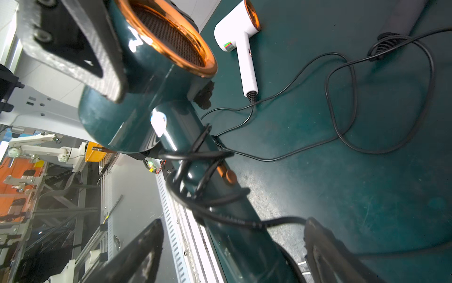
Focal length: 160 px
the white hair dryer near <239, 26> forward separation from the gripper tips along the gripper's pointing direction: 42.1 cm
vertical TCP jog to the white hair dryer near <239, 26> in wrist frame: 14.5 cm up
the white hair dryer near <239, 26> lateral offset from jaws: 1.5 cm to the right
